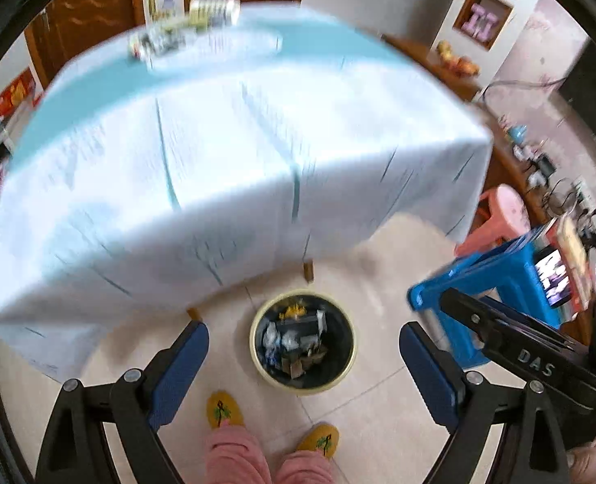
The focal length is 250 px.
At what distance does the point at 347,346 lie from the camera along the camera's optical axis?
54.2 centimetres

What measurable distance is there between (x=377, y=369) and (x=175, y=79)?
877 mm

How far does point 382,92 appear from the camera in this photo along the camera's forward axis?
0.244 meters

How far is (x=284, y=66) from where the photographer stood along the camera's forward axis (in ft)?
0.805

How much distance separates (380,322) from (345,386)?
0.245 metres

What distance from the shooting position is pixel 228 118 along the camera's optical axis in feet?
0.625

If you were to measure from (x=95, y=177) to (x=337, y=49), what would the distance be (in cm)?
35.9

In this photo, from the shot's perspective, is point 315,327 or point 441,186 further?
point 315,327

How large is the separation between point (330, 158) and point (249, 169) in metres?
0.061

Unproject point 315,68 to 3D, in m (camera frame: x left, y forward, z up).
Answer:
(-0.020, 0.250, 0.209)

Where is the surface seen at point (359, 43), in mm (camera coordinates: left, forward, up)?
(-104, 327, 349)

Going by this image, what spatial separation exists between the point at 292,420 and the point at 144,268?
0.688 m

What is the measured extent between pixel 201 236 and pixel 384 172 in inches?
6.54

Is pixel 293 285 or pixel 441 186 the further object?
pixel 293 285

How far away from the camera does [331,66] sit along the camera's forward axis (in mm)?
259

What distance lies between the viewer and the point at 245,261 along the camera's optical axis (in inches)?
9.96

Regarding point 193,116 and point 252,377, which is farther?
point 252,377

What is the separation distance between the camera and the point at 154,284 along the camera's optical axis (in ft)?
0.658

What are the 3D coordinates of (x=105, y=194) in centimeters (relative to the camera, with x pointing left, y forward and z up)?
(14.6, 14.7, 3.9)

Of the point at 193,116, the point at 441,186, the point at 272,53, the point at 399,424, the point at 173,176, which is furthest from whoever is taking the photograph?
the point at 399,424

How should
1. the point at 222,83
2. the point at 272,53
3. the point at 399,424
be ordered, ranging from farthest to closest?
the point at 399,424 > the point at 272,53 > the point at 222,83

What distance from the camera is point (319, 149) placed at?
0.602 feet

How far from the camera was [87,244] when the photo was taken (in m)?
0.129
